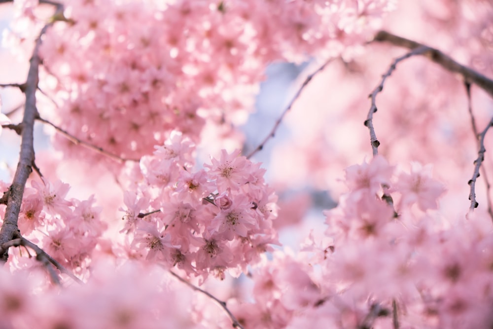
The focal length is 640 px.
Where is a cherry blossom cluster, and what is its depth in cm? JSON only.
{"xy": [199, 211], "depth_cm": 47.4}
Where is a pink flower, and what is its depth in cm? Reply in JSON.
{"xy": [419, 187], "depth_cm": 44.0}
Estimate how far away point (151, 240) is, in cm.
47.7
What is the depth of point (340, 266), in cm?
39.0
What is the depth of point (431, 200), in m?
0.437
